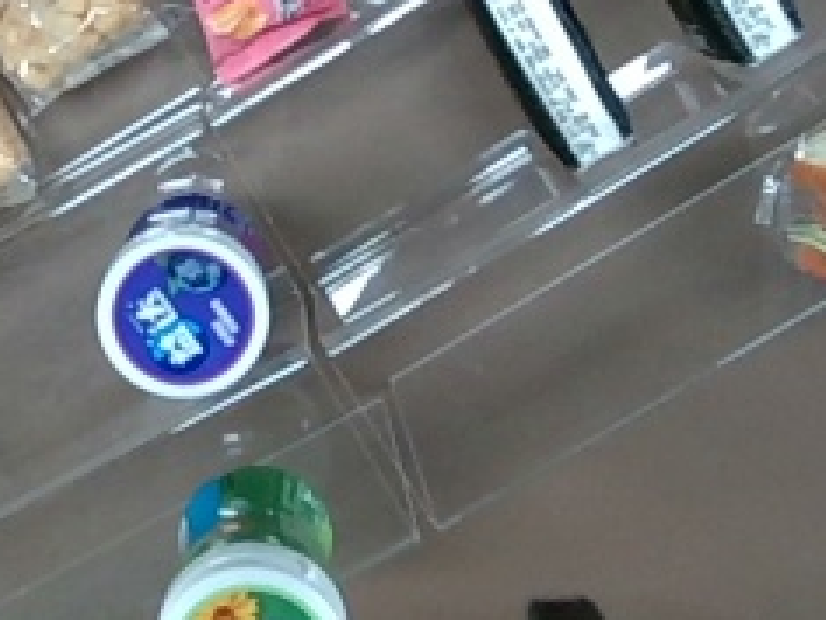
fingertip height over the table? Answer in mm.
445

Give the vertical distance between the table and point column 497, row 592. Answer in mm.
0

